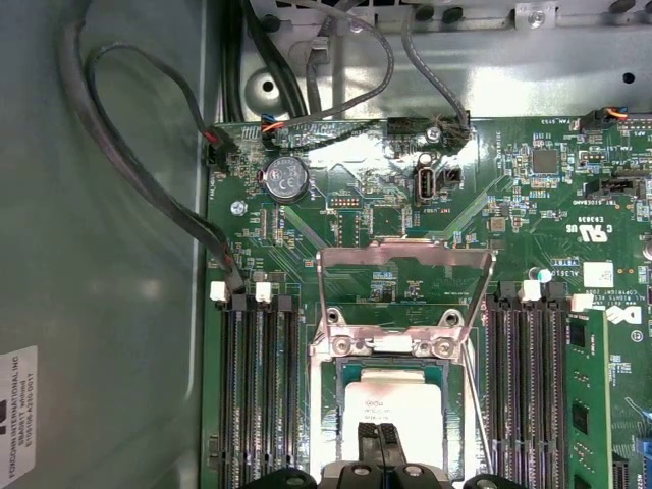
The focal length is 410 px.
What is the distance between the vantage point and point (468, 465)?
0.189 metres

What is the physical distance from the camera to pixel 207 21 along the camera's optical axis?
0.200 m

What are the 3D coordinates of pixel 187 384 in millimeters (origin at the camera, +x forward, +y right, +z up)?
(195, -67, -65)

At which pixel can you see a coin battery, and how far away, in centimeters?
(286, 178), 19.0 centimeters

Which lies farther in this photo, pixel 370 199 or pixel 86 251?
pixel 370 199

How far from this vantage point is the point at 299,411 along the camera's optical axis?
189 millimetres

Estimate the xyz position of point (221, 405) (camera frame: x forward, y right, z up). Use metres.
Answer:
(0.191, -0.050, -0.074)

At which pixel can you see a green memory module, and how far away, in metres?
[581,409], 0.176 metres

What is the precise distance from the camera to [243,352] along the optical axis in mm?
189

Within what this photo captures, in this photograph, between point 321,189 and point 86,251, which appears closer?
point 86,251

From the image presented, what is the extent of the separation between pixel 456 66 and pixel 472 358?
5.64 inches

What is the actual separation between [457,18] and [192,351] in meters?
0.214

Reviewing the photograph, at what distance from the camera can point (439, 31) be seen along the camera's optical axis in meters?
0.205

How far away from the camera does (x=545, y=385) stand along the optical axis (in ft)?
0.609

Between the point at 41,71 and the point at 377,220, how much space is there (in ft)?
0.445

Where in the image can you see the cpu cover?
[402,256]

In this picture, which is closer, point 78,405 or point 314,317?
point 78,405

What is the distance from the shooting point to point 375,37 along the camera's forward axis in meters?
0.207

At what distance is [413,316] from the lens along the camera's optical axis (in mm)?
189

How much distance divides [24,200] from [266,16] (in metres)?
0.156
